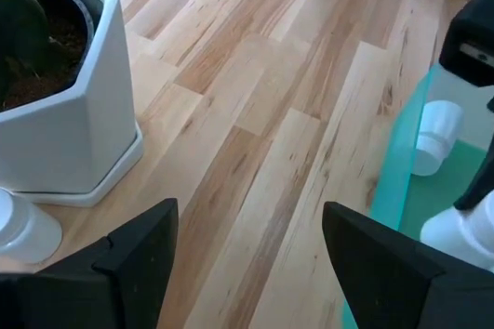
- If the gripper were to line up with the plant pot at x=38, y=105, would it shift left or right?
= left
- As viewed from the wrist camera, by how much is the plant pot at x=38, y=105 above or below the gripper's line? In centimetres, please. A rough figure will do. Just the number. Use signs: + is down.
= -3
